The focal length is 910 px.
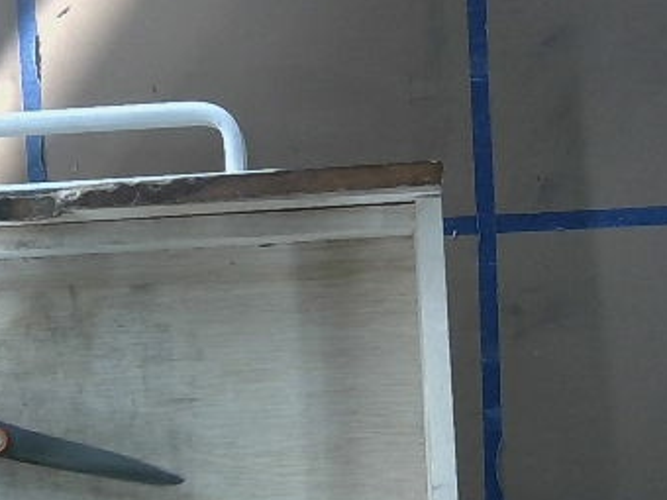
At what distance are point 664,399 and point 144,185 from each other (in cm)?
31.2

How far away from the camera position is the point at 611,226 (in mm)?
484

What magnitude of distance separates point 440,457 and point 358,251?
0.320 feet

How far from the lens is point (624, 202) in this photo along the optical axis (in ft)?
1.58

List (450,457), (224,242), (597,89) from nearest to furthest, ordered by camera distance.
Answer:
(450,457) < (224,242) < (597,89)

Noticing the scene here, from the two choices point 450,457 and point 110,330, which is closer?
point 450,457

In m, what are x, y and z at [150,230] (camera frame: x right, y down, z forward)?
(-0.071, -0.008, 0.354)

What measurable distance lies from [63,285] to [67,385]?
0.141ft

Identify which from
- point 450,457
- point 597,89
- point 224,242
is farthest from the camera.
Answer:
point 597,89

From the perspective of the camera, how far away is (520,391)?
493 millimetres

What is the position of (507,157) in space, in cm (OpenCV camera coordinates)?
(9.2, -4.9, 48.5)

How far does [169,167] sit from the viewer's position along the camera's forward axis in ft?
1.63

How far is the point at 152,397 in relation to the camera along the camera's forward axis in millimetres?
388

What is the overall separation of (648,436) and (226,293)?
0.829 ft

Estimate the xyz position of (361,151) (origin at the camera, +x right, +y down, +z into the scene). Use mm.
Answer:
(15, -53, 490)

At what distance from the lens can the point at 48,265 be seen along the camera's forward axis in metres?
0.40

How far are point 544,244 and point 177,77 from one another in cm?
21.7

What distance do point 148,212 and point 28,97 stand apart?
0.20m

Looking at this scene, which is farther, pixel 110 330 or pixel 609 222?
pixel 609 222

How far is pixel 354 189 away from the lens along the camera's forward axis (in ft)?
1.05

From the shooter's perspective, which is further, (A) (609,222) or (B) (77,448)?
(A) (609,222)

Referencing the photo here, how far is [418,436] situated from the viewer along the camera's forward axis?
38.0 centimetres

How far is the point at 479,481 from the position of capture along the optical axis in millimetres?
498
